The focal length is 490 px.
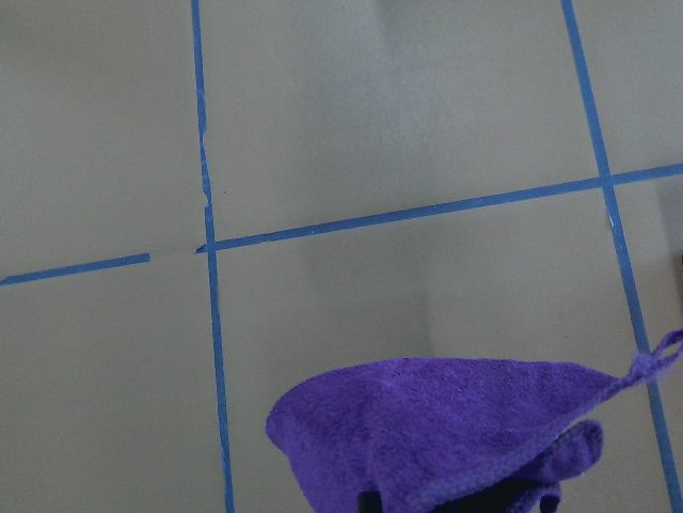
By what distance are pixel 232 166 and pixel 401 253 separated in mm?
212

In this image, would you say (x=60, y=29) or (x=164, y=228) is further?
(x=60, y=29)

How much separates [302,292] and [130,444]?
0.795 feet

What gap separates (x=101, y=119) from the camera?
585 mm

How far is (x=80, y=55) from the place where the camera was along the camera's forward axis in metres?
0.60

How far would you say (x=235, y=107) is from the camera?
55.6cm

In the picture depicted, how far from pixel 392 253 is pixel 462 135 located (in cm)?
14.1

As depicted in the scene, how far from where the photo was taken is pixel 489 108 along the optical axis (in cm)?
50.3

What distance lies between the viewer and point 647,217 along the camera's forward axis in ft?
1.51

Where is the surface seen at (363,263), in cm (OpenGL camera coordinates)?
(2.1, -0.9, -50.3)

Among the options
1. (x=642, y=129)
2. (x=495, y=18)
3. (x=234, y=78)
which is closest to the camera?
(x=642, y=129)

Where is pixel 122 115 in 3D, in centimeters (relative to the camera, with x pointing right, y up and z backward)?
(-26.0, 16.3, -58.1)

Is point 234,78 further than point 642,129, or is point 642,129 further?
point 234,78

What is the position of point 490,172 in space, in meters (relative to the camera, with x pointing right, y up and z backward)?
(0.147, 0.082, -0.493)

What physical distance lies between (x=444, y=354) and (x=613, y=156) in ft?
0.82

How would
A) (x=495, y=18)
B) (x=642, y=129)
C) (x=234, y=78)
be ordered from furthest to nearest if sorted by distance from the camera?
(x=234, y=78) → (x=495, y=18) → (x=642, y=129)

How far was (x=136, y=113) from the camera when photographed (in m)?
0.58

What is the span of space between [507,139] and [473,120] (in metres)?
0.04

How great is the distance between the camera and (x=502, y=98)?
0.50 metres

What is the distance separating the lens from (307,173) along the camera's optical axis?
1.733 ft

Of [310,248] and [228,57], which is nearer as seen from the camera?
[310,248]

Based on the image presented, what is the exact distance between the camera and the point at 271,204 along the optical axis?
0.53 m

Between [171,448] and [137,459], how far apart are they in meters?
0.04
